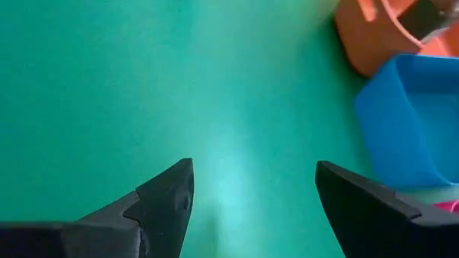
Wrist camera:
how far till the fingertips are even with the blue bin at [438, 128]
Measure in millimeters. 190 millimeters
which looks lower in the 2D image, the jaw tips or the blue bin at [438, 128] the jaw tips
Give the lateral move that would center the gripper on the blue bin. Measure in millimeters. right 243 millimeters
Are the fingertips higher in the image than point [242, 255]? yes
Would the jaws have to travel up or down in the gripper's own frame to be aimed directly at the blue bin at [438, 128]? down
